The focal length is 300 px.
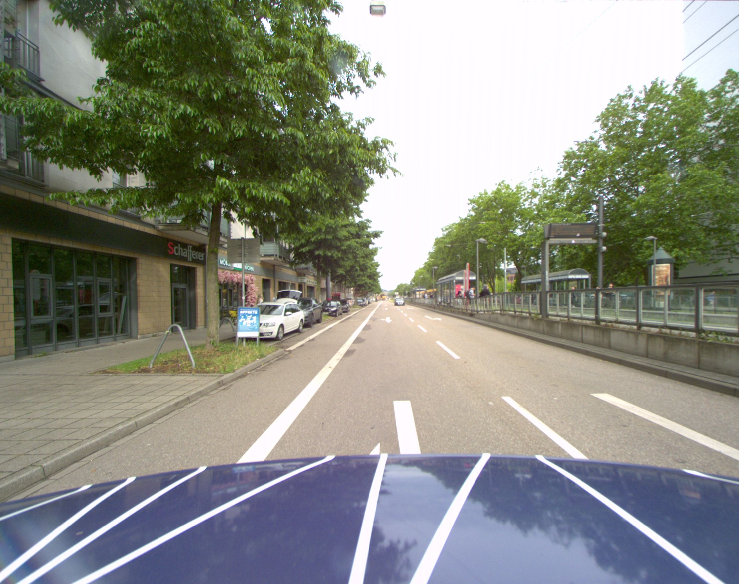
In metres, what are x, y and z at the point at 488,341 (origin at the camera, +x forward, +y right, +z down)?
(10.49, 4.25, 1.77)

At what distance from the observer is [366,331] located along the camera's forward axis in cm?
1501

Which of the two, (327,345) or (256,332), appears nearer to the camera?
(256,332)

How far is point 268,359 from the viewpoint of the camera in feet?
27.8

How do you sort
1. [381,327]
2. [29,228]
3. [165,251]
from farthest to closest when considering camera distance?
[381,327] > [165,251] > [29,228]

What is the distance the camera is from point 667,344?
5316 mm

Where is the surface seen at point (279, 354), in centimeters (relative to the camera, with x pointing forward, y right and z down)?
(918, -268, 188)

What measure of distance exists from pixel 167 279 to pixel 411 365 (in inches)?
437

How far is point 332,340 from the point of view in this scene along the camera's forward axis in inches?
495

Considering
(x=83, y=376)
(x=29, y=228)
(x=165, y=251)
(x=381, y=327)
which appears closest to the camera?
(x=83, y=376)

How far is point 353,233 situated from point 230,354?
15.0 metres

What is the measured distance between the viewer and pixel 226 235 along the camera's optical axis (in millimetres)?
15149

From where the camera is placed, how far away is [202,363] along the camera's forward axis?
7.59 m

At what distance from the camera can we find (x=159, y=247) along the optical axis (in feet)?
40.3

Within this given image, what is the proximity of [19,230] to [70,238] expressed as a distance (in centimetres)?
121

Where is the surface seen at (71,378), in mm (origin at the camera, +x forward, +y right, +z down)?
(6579, -6187, 1807)

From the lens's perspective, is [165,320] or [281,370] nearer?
[281,370]

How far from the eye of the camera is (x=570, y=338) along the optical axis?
825 centimetres

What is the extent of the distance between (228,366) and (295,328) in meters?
6.51

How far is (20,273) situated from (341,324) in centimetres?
1373

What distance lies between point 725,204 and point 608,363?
31.1 m

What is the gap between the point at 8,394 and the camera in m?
5.56

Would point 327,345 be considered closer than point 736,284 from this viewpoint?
Yes
